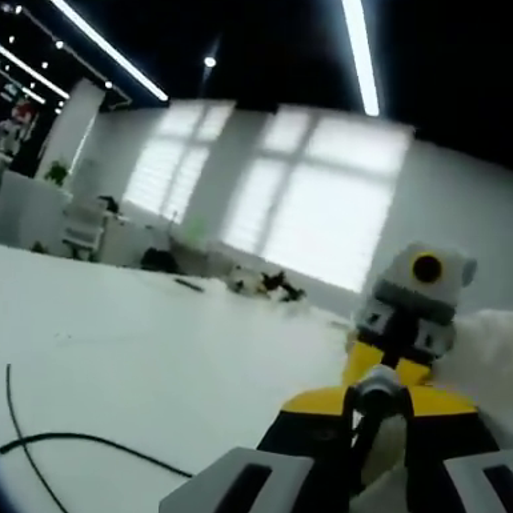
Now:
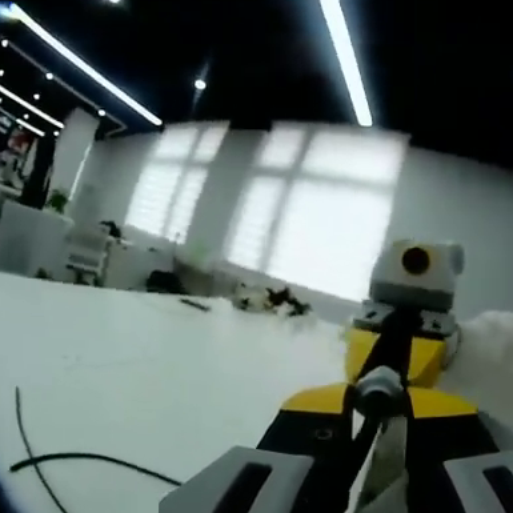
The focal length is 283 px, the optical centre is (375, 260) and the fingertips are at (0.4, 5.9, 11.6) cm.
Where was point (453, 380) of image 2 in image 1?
[448, 374]
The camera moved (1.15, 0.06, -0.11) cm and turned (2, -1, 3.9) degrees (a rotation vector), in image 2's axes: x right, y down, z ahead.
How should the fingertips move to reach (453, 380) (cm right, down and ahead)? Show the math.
Match in image 1: (448, 374)
Lens distortion: too large to triangulate
Depth ≈ 32.6 cm
Right of the camera ≈ 9.9 cm
Down from the camera ≈ 15.2 cm
From the fingertips = (right, down, depth) − fingertips = (9.9, 15.2, 32.6) − (0.4, 5.9, 11.6) = (9.5, 9.3, 21.0) cm
Between the fingers? no
